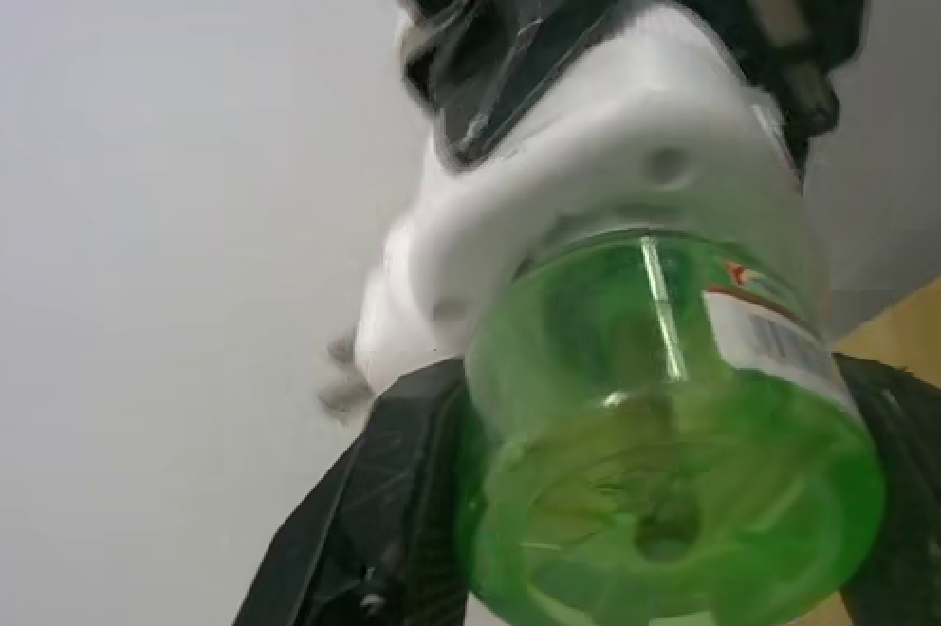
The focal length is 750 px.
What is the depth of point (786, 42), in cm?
11.8
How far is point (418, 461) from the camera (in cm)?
7.1
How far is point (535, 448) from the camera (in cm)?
6.8
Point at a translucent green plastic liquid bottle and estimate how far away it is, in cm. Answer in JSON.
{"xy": [672, 482], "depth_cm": 7.1}
